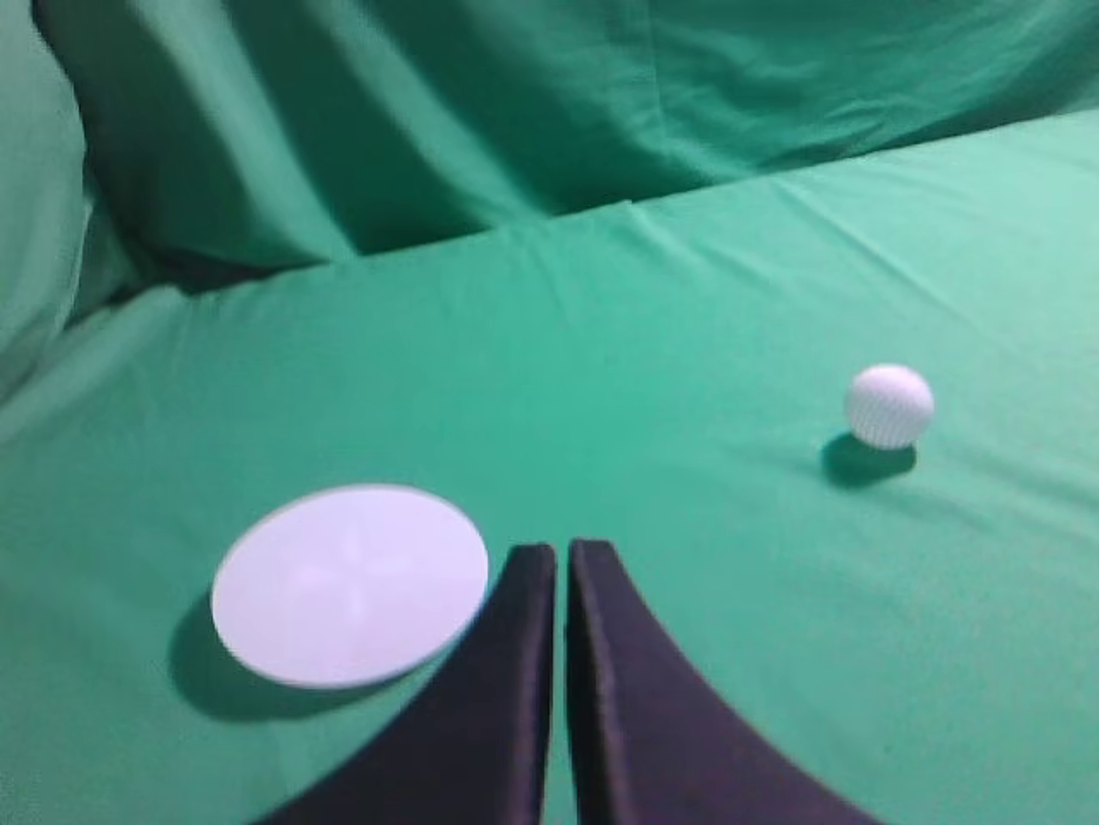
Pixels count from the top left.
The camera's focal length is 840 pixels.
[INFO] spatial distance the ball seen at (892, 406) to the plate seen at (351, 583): 10 inches
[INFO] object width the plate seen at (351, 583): 5 inches
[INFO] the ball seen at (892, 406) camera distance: 15 inches
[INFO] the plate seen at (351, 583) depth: 15 inches
